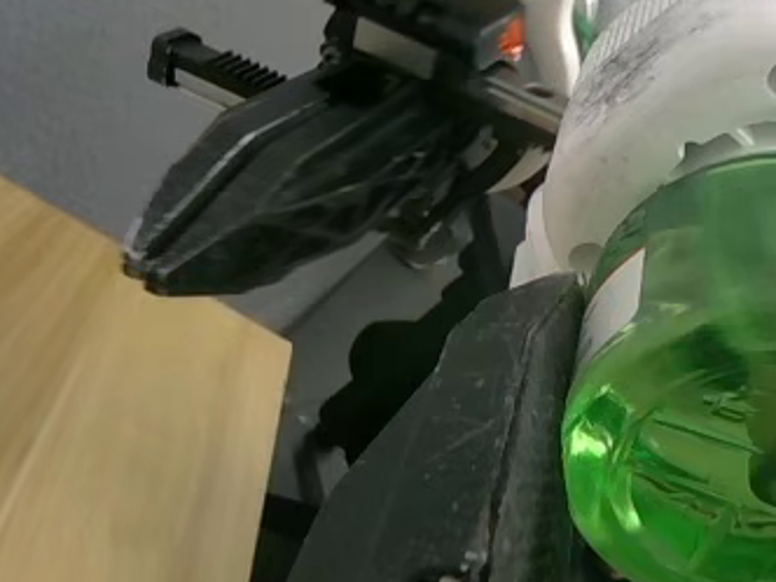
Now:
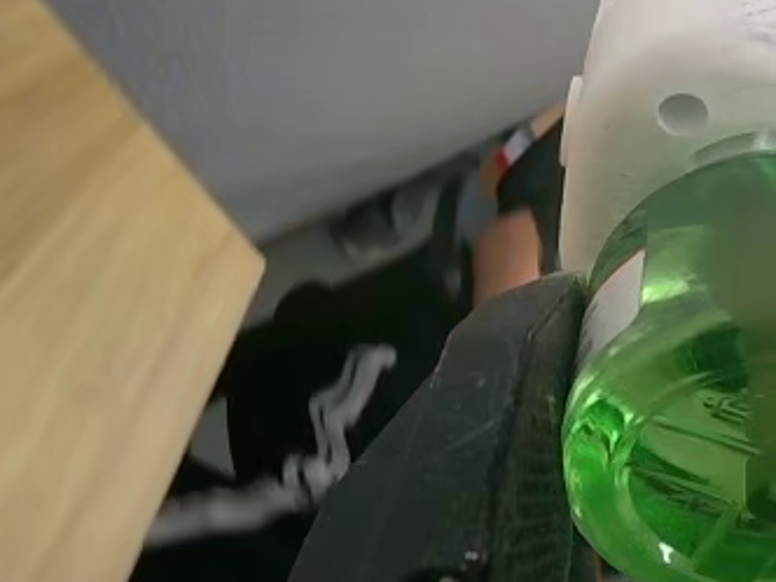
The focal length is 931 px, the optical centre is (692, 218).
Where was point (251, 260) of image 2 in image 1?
[276, 345]
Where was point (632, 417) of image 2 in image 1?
moved
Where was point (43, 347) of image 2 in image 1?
[78, 507]
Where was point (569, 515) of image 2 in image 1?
on the gripper
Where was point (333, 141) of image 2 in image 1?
hidden
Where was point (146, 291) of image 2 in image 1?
[172, 414]
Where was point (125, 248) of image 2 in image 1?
[139, 381]
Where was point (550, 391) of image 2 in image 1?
on the gripper
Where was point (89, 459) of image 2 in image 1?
out of view
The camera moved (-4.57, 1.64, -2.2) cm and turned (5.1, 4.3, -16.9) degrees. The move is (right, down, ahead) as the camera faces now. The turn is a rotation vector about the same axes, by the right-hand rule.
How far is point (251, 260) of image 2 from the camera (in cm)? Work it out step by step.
Same point in image 1: (276, 345)
Lens distortion: small
With the camera's turn undone = (276, 345) rotated by (-5.1, -4.3, 16.9) degrees = (152, 292)
Disparity in x = 152 - 251 = -99 px
Pixels from centre = 152 - 692 = -540 px
Depth = (focal length * move right - pixels from centre * move ahead) / disparity = (931 * (-4.57) - (-540) * (-2.2)) / (-99) = (-4254.67 - 1188) / (-99) = -5442.67 / (-99) = 55.0 cm
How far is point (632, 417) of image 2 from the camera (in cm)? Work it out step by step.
Same point in image 1: it moved, so can't triangulate
Estimated depth: about 7.9 cm
